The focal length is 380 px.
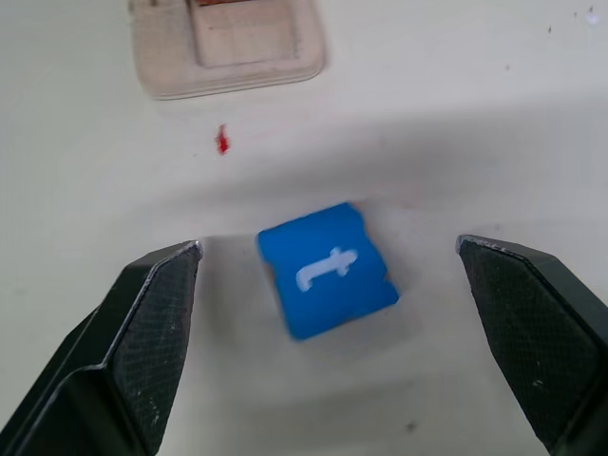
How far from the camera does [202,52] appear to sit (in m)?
0.13

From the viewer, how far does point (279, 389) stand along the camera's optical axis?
3.93 inches

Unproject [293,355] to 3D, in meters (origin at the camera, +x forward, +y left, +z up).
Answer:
(0.103, 0.002, -0.035)

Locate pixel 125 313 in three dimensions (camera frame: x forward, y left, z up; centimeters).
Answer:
(6.4, 3.0, -1.5)

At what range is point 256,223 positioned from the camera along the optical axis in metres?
0.12

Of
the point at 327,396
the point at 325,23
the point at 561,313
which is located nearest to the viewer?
the point at 561,313

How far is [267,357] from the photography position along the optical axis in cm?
10.3

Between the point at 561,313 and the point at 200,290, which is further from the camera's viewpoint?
the point at 200,290

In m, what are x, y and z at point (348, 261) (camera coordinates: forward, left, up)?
(0.103, -0.014, -0.009)

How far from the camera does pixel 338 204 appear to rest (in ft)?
0.38

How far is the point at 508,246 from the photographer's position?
3.31 inches

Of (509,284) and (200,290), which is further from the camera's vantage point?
(200,290)

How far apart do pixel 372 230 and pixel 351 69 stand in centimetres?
6.1

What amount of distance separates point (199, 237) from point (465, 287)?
0.269 ft

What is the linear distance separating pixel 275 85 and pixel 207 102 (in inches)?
0.95

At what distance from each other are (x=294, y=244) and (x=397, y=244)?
0.109 feet

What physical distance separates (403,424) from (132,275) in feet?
0.25

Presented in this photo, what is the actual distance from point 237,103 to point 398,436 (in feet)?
0.37

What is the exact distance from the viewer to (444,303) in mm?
109

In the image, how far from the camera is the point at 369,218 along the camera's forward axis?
11.8cm

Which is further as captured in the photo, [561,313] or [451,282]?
[451,282]

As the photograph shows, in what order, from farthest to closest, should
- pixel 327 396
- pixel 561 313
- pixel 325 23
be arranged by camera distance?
pixel 325 23
pixel 327 396
pixel 561 313

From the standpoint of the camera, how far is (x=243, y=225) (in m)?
0.12
